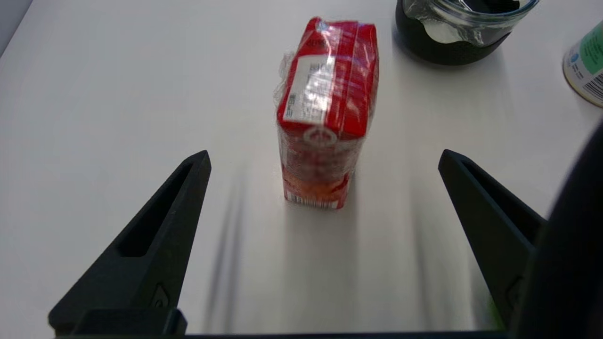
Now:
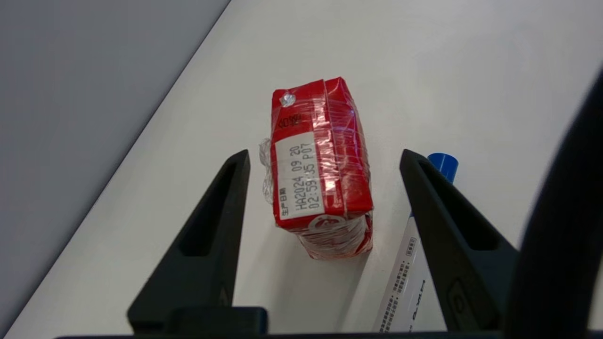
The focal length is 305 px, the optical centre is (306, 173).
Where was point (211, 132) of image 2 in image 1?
out of view
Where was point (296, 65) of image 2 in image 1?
out of view
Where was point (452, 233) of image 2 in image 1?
on the gripper
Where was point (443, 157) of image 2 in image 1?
out of view
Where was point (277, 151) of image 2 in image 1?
moved
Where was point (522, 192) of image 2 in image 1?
out of view
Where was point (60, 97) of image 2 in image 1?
out of view
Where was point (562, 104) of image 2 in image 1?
out of view
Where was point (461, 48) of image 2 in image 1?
[241, 303]
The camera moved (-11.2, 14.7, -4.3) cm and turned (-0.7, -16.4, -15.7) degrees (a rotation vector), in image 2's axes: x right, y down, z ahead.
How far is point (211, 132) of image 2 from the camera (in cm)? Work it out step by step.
Same point in image 1: out of view, so can't triangulate
Depth ≈ 21.5 cm
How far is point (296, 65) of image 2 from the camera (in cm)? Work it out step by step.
Same point in image 1: out of view, so can't triangulate
Depth ≈ 22.5 cm
